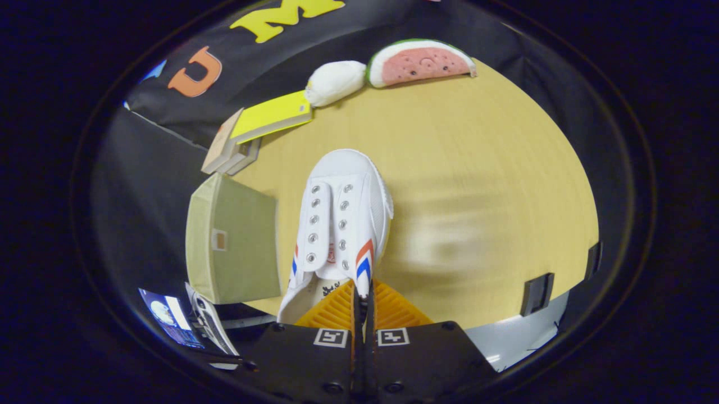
Q1. The surface at (386, 100): less than 20 cm from camera?
A1. no

Q2. Does the surface at (509, 207) fall at a range of less than 40 cm from the camera?
A2. yes

Q3. Compare the depth of the surface at (472, 287) and the surface at (344, 243). Which is farther?
A3. My answer is the surface at (472, 287).

Q4. Give the depth of the surface at (408, 291) relative to the camera.
A4. It's roughly 22.7 cm from the lens.

